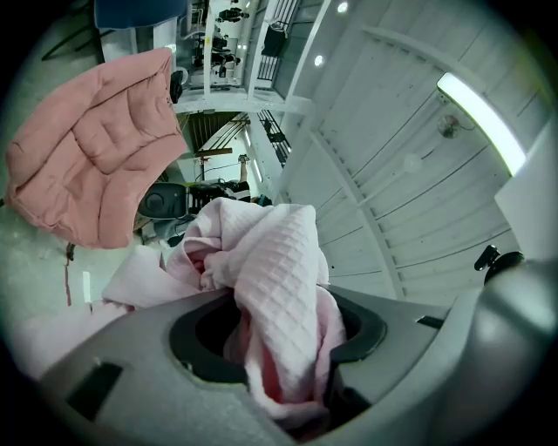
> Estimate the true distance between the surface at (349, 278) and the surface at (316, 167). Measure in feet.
7 feet
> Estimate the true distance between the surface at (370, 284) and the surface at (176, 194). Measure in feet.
9 feet
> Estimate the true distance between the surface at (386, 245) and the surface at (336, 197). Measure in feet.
4 feet
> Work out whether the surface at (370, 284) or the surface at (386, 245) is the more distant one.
The surface at (370, 284)
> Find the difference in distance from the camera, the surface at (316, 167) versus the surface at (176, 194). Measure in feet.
5 feet
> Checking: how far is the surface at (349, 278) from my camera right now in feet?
7 feet
